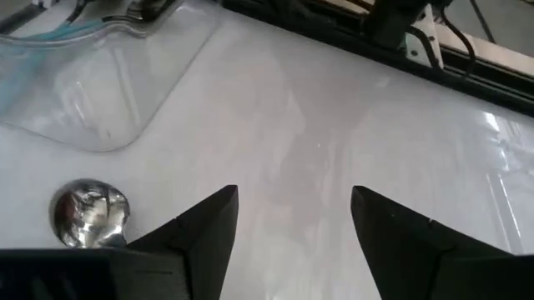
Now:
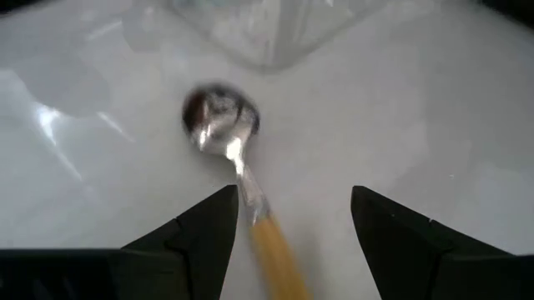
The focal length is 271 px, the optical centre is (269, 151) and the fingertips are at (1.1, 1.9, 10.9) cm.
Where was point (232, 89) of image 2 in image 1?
[92, 180]
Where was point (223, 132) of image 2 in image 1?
[100, 223]
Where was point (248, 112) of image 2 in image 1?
[116, 198]
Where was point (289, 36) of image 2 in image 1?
[130, 119]
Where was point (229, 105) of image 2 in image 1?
[96, 195]
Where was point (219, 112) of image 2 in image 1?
[90, 204]
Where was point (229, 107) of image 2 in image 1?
[97, 197]
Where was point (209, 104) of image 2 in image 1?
[78, 199]
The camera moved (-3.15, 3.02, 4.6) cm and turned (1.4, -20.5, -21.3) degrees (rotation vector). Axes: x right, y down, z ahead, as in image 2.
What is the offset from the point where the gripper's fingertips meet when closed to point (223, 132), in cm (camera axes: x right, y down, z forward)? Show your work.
Match in image 1: (100, 223)
Lens distortion: small
Corrected for the turn = (100, 223) rotated by (-1.4, 20.5, 21.3) degrees = (199, 178)
Shift in y = 178 − 132 = 46 px
Pixels from centre = 178 − 151 = 27 px
Depth = (focal length × move down − pixels from centre × move ahead) / shift = (271 × 3.02 − 27 × 4.6) / 46 = (818.42 − 124.2) / 46 = 694.22 / 46 = 15.1 cm
Right of the camera = (x − centre x) × depth / focal length = (223 − 269) × 15.1 / 271 = -2.6 cm
Down from the camera = (y − centre y) × depth / focal length = (132 − 151) × 15.1 / 271 = -1.1 cm
Offset = (right, down, depth) − fingertips = (-2.6, -1.1, 15.1) − (1.1, 1.9, 10.9) = (-3.7, -3.0, 4.2) cm
Between the fingers? no
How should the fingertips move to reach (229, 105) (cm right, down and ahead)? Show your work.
Match in image 1: (96, 195)
Lens distortion: small
Corrected for the turn = (96, 195) rotated by (-1.4, 20.5, 21.3) degrees = (205, 155)
Shift in y = 155 − 105 = 50 px
Pixels from centre = 155 − 151 = 4 px
Depth = (focal length × move down − pixels from centre × move ahead) / shift = (271 × 3.02 − 4 × 4.6) / 50 = (818.42 − 18.4) / 50 = 800.02 / 50 = 16.0 cm
Right of the camera = (x − centre x) × depth / focal length = (229 − 269) × 16.0 / 271 = -2.4 cm
Down from the camera = (y − centre y) × depth / focal length = (105 − 151) × 16.0 / 271 = -2.7 cm
Offset = (right, down, depth) − fingertips = (-2.4, -2.7, 16.0) − (1.1, 1.9, 10.9) = (-3.5, -4.6, 5.1) cm
Between the fingers? no
